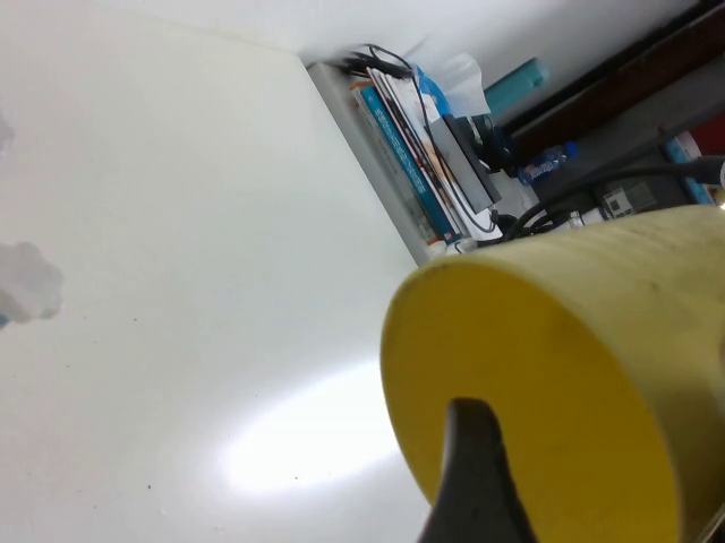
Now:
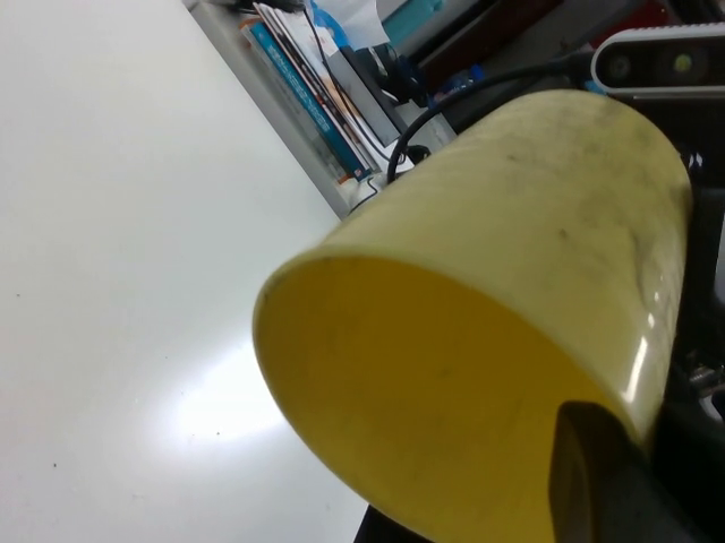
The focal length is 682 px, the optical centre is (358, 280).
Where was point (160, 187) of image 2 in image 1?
[265, 231]
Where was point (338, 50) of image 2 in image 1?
[440, 117]
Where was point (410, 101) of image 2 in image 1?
[501, 170]
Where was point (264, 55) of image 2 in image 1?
[370, 117]
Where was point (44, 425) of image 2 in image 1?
[145, 447]
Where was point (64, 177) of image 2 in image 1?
[184, 214]
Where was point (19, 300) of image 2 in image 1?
[136, 325]
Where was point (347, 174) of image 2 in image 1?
[436, 236]
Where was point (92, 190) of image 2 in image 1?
[207, 229]
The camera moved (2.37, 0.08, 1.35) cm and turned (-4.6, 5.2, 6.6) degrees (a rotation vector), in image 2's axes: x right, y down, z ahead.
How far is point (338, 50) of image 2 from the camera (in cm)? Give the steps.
In image 1: (440, 117)
Lens distortion: small
Corrected for the turn = (440, 117) rotated by (4.6, -5.2, -6.6) degrees = (356, 54)
Disparity in x = 356 − 338 = 18 px
Pixels from centre = 356 − 358 = -2 px
Depth = (focal length × move right − pixels from centre × move ahead) / disparity = (682 × 2.37 − (-2) × 1.35) / 18 = (1616.34 − (-2.7)) / 18 = 1619.04 / 18 = 89.9 cm
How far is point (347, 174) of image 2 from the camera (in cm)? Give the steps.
In image 1: (436, 236)
Lens distortion: small
Corrected for the turn = (436, 236) rotated by (4.6, -5.2, -6.6) degrees = (366, 176)
Disparity in x = 366 − 347 = 19 px
Pixels from centre = 366 − 358 = 8 px
Depth = (focal length × move right − pixels from centre × move ahead) / disparity = (682 × 2.37 − 8 × 1.35) / 19 = (1616.34 − 10.8) / 19 = 1605.54 / 19 = 84.5 cm
